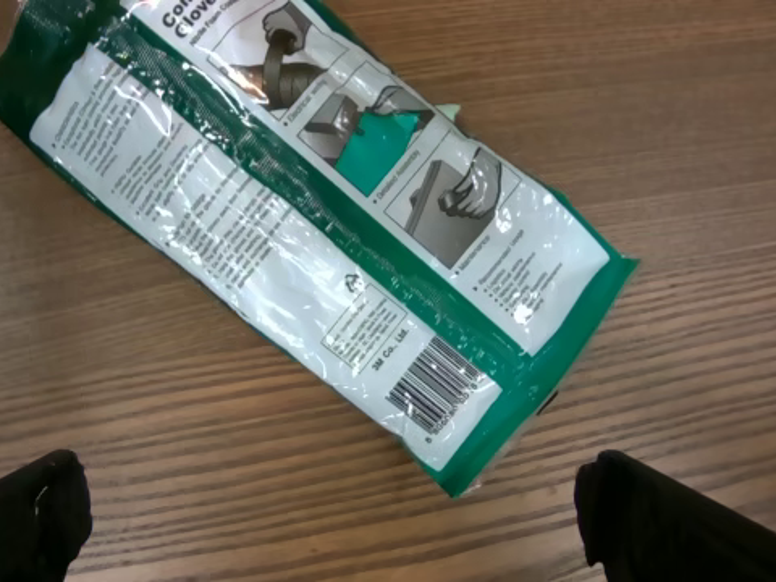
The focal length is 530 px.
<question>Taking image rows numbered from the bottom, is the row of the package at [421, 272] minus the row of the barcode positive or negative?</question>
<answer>positive</answer>
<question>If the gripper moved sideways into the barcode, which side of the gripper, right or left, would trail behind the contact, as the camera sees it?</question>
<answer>left</answer>
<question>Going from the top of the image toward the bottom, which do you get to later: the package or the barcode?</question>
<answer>the barcode</answer>
